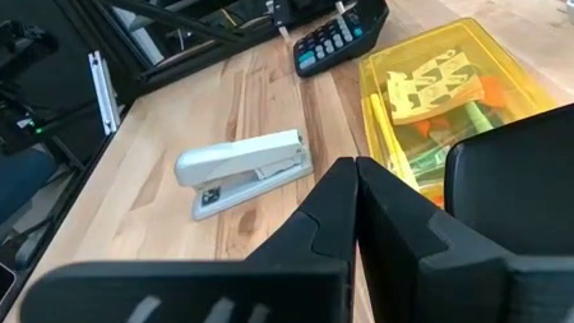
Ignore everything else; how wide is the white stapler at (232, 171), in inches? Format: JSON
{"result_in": 2.1}

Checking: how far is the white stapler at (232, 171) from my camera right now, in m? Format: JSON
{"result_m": 0.366}

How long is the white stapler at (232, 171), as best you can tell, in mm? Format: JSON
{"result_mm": 106}

